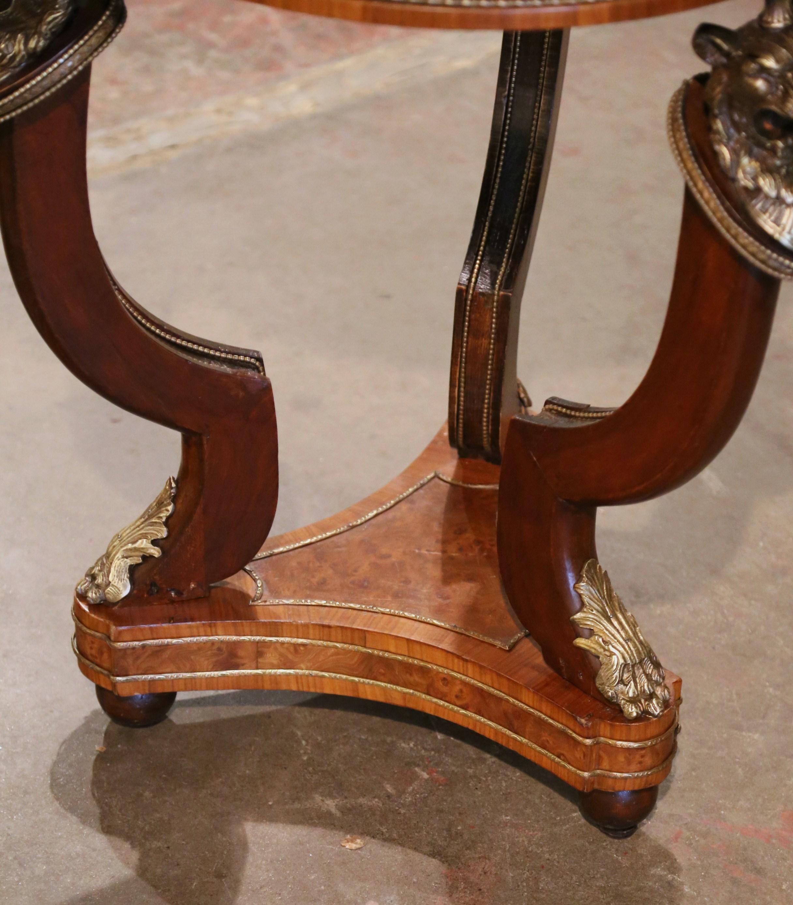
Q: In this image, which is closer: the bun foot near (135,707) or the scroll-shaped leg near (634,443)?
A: The scroll-shaped leg.
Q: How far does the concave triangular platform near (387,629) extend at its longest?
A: 48 cm.
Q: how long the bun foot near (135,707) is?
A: 6 cm.
